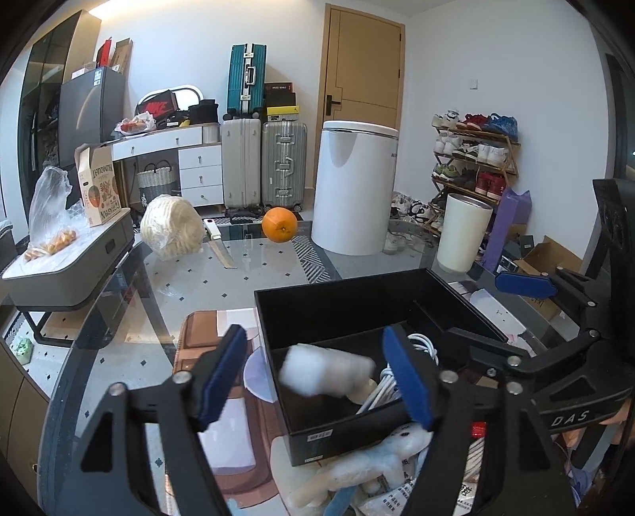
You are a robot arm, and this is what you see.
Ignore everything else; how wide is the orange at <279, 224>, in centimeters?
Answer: 6.3
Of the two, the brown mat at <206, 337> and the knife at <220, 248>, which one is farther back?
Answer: knife
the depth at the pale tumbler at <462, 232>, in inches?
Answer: 13.4
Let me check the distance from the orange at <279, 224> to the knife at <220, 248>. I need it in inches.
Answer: 4.4
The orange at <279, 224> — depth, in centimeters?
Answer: 40.4
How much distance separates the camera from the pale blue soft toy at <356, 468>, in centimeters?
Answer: 9.4
